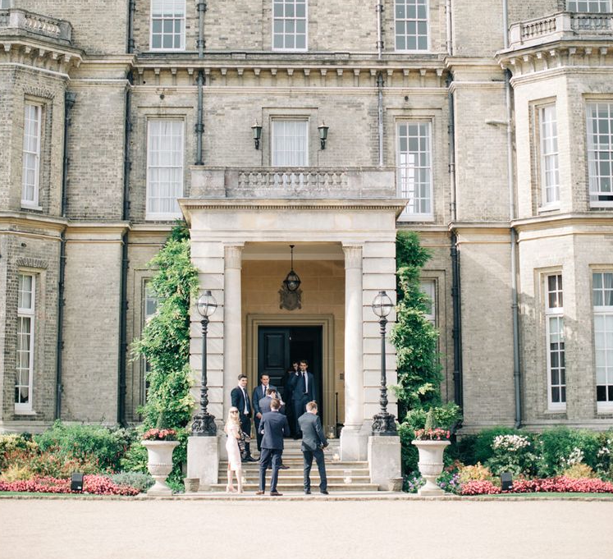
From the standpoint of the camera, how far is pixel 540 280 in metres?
26.0

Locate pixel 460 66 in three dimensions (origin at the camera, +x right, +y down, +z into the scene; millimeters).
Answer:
(4332, -5991, 27120)

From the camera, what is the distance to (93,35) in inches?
1068

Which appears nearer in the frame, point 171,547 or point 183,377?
point 171,547

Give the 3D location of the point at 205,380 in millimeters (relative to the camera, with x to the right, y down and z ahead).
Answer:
(-2268, 2268, 21682)

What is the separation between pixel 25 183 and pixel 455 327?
1226 centimetres

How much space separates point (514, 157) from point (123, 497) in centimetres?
1431

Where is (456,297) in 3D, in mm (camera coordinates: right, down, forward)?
(4151, 499, 26700)

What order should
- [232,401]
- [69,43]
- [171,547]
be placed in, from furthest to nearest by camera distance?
[69,43] > [232,401] > [171,547]

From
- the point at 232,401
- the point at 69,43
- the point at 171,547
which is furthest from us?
the point at 69,43

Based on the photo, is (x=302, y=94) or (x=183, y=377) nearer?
(x=183, y=377)

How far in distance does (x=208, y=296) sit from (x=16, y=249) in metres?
6.06

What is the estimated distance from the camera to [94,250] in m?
26.3

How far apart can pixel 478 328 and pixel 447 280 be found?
1.68m

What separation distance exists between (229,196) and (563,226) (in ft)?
29.0

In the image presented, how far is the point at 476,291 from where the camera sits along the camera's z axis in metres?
26.4

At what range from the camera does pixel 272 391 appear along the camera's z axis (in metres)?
21.9

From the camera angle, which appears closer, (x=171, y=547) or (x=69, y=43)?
(x=171, y=547)

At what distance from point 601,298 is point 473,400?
431cm

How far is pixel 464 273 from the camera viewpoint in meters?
26.5

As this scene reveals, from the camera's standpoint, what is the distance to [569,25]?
25721 millimetres

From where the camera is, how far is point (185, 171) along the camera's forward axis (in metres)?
27.3

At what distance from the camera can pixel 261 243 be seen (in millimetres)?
23637
